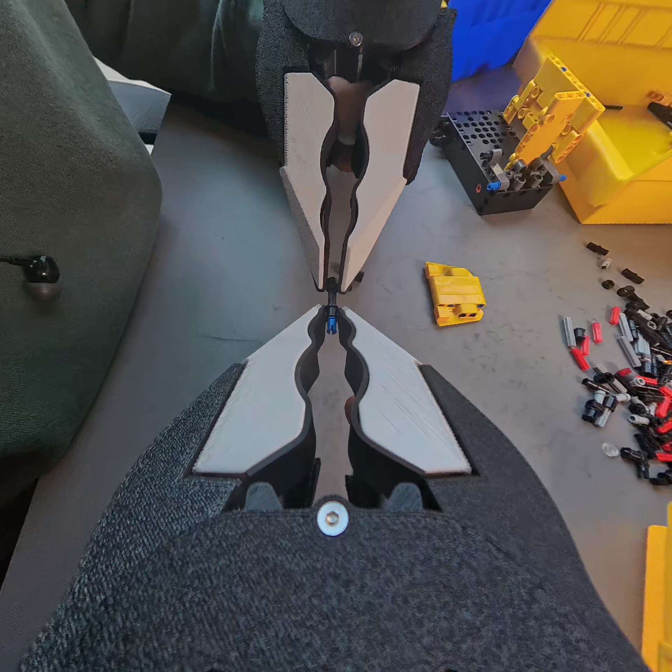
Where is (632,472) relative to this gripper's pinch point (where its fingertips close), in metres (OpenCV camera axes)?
(0.188, 0.101, 0.026)

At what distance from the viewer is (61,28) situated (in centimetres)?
14.9

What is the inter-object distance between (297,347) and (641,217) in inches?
13.64

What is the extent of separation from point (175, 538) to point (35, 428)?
0.463 feet

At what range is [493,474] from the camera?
0.206ft

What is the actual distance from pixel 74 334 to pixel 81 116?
0.116 m

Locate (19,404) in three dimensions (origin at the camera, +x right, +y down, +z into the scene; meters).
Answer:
(-0.142, 0.030, 0.126)

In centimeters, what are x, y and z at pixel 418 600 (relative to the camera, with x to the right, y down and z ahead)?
(1.2, 4.0, 4.2)

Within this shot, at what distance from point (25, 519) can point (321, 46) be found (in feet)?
0.896

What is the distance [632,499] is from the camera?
172 mm

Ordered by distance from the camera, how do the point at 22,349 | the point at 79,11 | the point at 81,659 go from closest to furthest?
1. the point at 81,659
2. the point at 22,349
3. the point at 79,11

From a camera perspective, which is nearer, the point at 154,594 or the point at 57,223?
the point at 154,594

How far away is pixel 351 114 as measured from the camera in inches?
6.28

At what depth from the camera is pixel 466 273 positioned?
8.54 inches

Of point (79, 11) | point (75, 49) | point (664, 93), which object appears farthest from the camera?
point (664, 93)

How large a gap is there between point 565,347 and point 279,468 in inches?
9.17

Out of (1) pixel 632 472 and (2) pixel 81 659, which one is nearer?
(2) pixel 81 659

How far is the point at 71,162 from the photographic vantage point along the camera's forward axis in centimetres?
14.4

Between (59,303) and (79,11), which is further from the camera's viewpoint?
(79,11)

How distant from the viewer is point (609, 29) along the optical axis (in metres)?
0.279

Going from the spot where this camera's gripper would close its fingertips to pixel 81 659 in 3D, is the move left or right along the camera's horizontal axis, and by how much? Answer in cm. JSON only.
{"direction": "left", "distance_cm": 3.4}

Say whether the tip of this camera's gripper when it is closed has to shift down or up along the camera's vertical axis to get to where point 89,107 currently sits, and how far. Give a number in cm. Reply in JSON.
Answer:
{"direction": "up", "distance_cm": 11.2}

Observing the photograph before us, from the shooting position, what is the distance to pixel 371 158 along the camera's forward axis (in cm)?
13.9

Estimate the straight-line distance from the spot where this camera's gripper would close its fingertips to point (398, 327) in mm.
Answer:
66

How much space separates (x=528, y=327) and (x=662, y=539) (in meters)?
0.137

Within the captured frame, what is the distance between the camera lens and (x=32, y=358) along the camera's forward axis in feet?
0.429

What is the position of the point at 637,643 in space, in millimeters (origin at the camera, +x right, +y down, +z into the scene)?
(155, 158, 145)
